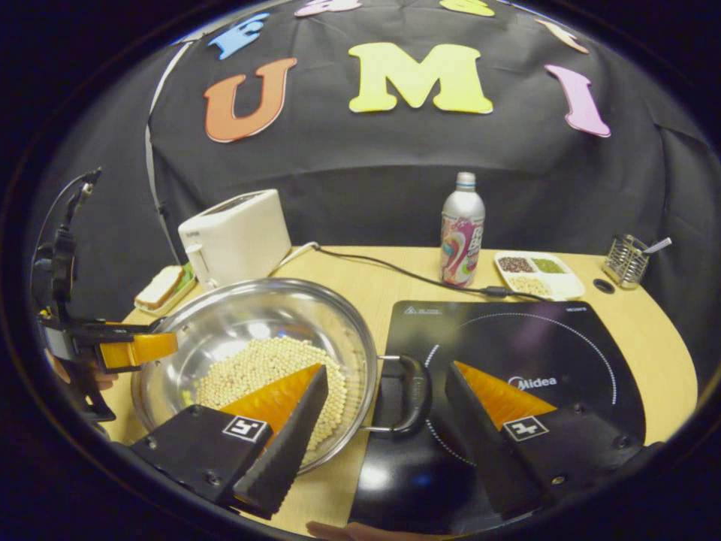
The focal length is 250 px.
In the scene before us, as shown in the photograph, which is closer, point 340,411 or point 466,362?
point 340,411

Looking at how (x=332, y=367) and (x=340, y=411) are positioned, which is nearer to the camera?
(x=340, y=411)

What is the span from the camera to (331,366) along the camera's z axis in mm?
217

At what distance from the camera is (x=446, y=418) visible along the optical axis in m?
0.145

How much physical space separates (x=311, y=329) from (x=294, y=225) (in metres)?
0.471

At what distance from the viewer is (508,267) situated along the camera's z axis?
38.6 centimetres

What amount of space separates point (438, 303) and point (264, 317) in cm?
21.1

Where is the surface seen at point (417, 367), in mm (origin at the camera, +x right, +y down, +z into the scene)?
(44, 88, 174)

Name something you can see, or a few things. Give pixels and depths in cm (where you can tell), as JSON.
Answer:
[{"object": "wire holder", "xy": [628, 258]}, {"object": "bottle", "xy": [461, 230], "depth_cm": 32.4}, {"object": "black induction cooktop", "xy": [539, 346], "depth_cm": 18.5}, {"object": "snack tray", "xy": [538, 271], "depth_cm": 35.7}]

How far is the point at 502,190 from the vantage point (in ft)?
1.641

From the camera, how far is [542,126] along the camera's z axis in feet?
1.211

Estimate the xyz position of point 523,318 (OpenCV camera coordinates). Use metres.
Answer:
(0.185, 0.061, 0.225)

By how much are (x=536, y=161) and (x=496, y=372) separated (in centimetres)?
58.8

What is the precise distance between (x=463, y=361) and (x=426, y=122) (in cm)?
57.6

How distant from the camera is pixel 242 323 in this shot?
270 millimetres

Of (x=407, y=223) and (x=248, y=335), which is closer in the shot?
(x=248, y=335)

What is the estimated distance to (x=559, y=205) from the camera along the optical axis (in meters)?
0.465

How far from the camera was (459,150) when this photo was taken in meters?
0.482
